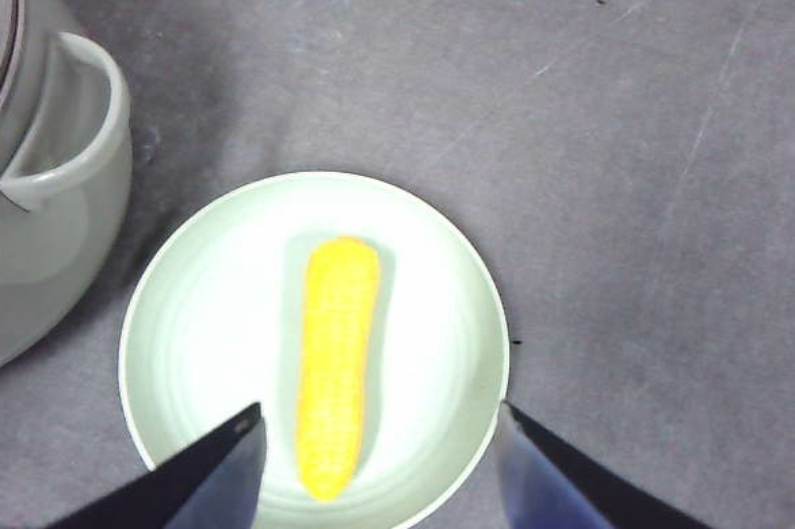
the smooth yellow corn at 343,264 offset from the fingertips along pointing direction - 0.19 meters
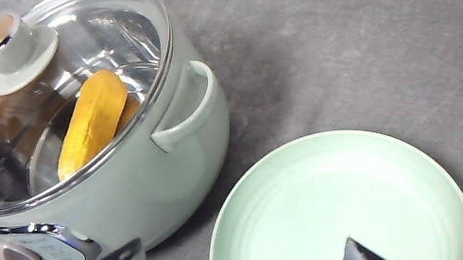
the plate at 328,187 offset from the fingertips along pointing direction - 0.22 meters
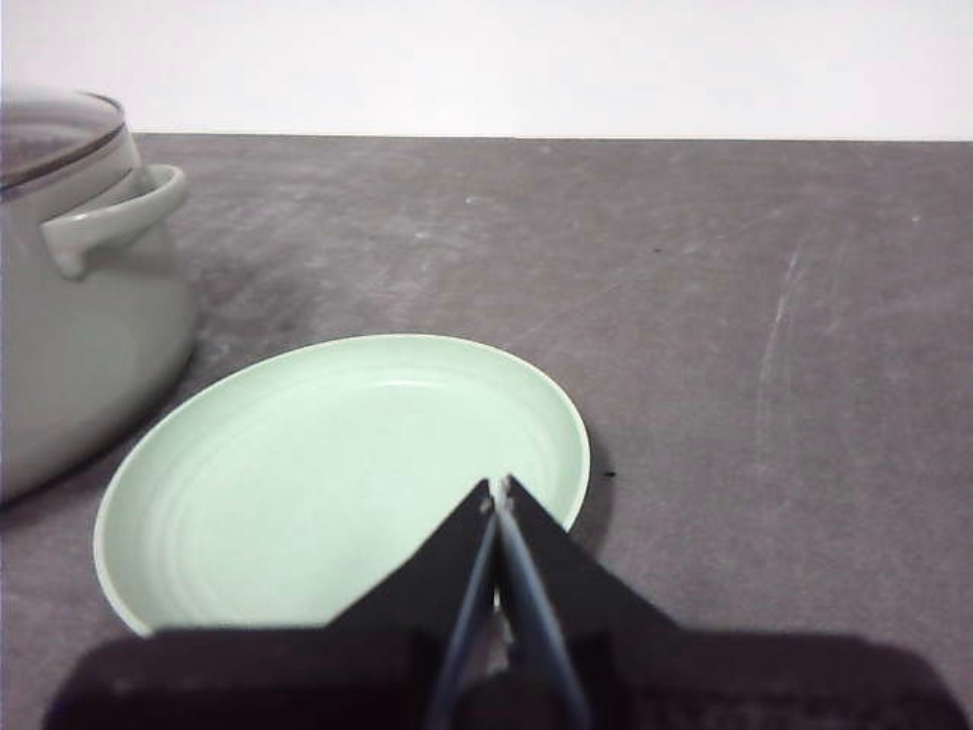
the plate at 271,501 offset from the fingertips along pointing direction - 0.15 meters
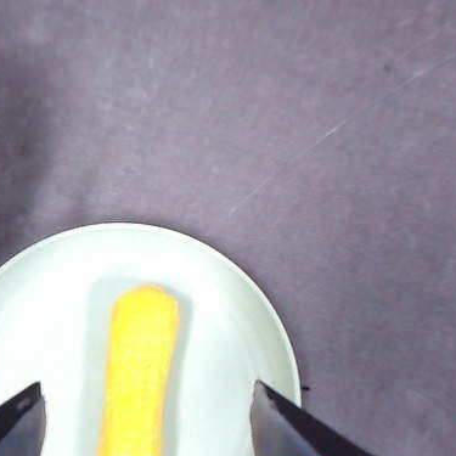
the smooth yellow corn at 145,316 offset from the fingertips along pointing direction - 0.16 meters
